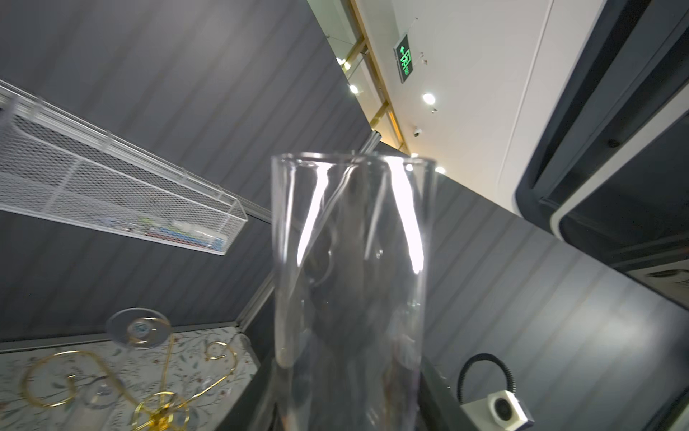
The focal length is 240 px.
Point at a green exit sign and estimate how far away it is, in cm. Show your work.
Position in the image: (403, 59)
Opposite edges: (400, 41), (407, 78)
Size in pixels = sqrt((407 - 400)**2 + (78 - 41)**2) = 38 px
Actual size ~ 29.5 cm
Depth = focal length * actual size / size in pixels = 240 * 29.5 / 38 = 186.3 cm
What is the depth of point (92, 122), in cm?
42.9
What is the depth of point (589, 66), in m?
1.611
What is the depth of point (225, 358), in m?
0.816
